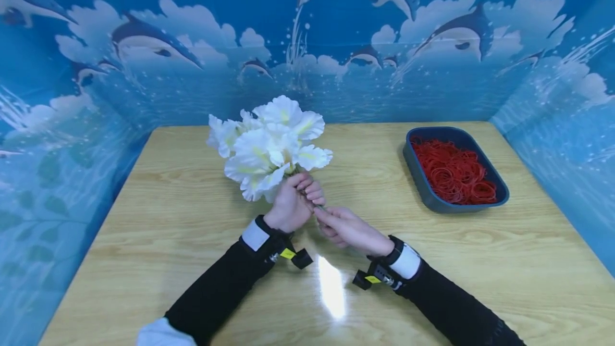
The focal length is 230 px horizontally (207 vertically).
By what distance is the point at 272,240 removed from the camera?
341 mm

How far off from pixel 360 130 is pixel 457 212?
33.0 centimetres

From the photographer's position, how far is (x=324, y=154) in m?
0.401

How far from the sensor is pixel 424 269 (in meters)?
0.338

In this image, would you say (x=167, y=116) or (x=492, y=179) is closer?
(x=492, y=179)

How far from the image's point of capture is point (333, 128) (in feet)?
2.193

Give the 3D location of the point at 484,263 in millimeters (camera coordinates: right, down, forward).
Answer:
(337, 192, 437)

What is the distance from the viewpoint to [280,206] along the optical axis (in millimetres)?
349

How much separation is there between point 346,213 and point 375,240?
0.064 metres

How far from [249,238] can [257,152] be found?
0.470 feet

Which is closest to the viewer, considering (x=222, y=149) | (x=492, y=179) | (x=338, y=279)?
(x=222, y=149)

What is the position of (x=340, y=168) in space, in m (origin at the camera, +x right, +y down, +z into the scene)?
(0.079, -0.013, 0.573)

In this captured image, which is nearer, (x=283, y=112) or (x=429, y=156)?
(x=283, y=112)

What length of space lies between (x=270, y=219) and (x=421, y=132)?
0.476 m

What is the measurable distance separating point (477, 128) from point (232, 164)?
745mm

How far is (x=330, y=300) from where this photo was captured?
39.8 cm

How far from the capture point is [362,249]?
1.148 feet

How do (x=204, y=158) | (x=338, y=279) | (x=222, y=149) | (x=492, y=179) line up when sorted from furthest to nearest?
(x=204, y=158) → (x=492, y=179) → (x=338, y=279) → (x=222, y=149)

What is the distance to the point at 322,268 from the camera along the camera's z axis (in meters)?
0.428

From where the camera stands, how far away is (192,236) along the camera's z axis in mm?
467

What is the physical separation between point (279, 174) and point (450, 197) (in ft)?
1.302

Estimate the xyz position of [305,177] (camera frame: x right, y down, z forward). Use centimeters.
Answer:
(-0.5, 0.8, 39.1)
